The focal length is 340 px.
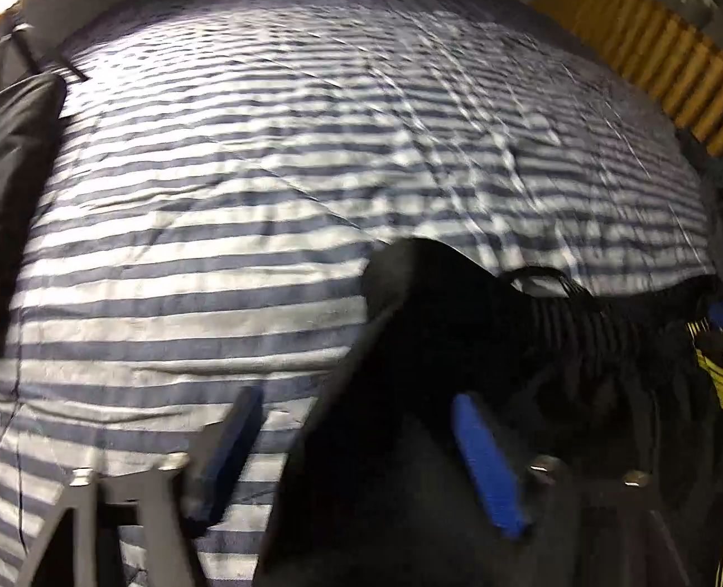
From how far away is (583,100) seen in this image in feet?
1.131

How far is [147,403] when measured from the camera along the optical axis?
0.143 metres

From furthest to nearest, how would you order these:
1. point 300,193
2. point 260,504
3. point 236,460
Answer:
1. point 300,193
2. point 260,504
3. point 236,460

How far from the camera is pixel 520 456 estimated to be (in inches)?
2.79

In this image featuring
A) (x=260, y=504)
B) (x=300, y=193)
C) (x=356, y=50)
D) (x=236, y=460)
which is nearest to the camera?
(x=236, y=460)

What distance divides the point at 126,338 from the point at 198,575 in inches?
6.12

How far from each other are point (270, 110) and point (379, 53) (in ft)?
0.537

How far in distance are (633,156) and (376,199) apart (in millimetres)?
351

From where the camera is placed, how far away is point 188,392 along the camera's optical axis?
14.9cm

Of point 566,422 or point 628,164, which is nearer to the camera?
point 566,422

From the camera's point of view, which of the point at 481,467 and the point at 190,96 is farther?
the point at 190,96

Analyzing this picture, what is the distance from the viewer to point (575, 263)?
206mm

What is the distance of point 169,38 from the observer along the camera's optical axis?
0.330 meters

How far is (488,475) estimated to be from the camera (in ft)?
0.247

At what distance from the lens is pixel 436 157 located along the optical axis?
9.34 inches

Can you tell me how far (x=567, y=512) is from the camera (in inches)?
2.00

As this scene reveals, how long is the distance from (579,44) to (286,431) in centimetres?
99.3

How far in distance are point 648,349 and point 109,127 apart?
477mm

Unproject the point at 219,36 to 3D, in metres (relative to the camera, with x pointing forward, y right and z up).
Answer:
(0.326, -0.182, 0.334)

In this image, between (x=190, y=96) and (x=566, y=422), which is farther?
(x=190, y=96)

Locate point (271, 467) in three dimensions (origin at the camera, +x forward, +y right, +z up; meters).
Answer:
(0.140, -0.041, -0.079)

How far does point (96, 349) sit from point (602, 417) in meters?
0.290

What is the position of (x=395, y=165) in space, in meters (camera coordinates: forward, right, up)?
(0.229, 0.024, 0.089)
